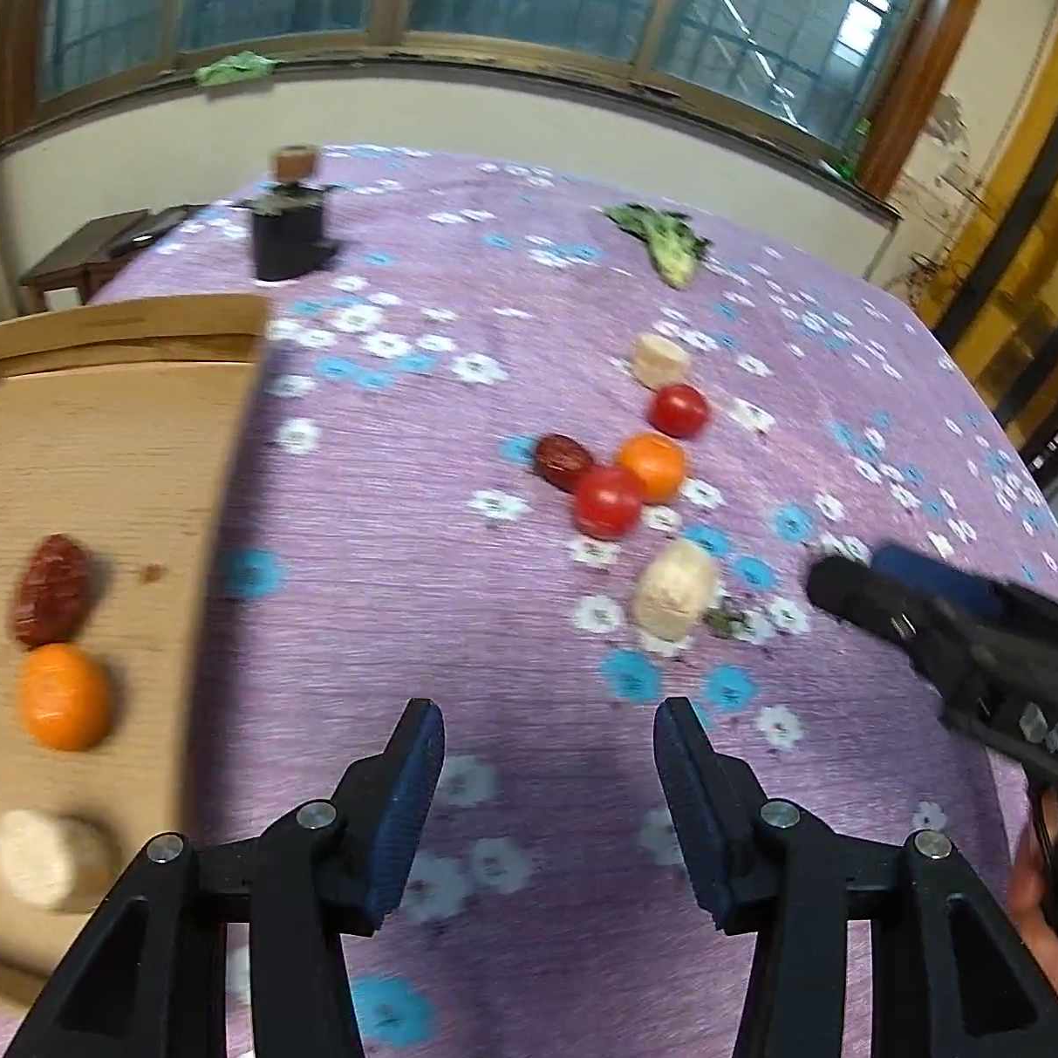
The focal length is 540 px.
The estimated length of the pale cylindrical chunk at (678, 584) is 3.8 centimeters.
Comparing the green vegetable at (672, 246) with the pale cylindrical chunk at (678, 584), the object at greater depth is the green vegetable.
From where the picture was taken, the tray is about 18.5 centimeters away.
